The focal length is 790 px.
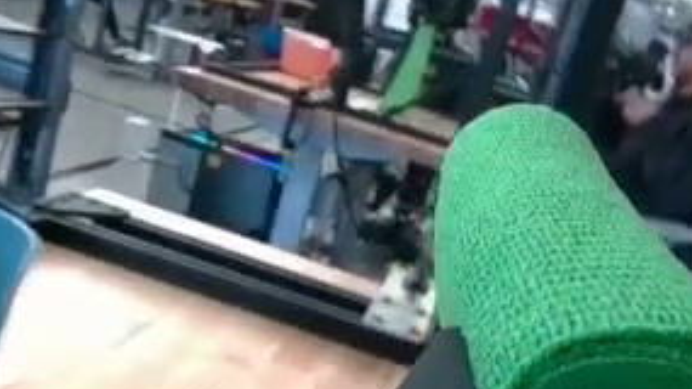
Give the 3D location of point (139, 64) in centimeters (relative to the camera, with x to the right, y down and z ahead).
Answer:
(-135.6, -85.7, 540.6)

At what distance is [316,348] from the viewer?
2.029 ft

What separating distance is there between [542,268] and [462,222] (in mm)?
27

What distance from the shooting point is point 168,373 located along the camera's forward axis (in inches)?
20.42

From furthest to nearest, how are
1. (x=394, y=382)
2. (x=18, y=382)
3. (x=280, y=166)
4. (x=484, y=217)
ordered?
(x=280, y=166) > (x=394, y=382) > (x=18, y=382) > (x=484, y=217)

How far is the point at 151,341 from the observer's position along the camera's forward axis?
555mm

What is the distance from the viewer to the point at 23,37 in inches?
69.26

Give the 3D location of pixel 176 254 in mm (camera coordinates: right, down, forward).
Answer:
(-142, 51, 679)

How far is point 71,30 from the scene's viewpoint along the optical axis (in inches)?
69.82

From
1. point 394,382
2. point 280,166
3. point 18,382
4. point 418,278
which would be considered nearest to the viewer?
point 18,382

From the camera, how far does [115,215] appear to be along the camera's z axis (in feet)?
2.388

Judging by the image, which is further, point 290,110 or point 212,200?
point 212,200

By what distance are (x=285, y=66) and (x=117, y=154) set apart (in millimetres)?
1502

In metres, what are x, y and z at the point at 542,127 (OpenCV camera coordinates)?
(0.035, -0.012, 0.137)

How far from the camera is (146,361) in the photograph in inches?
20.74

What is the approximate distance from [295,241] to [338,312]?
167.9cm

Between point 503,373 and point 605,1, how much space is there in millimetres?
537

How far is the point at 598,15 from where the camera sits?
56.7cm

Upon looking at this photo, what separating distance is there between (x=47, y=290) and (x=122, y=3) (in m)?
5.118

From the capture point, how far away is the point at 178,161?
250.6cm

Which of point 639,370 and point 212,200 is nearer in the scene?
point 639,370

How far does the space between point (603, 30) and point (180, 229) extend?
1.390ft

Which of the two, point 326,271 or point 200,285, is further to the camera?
point 326,271
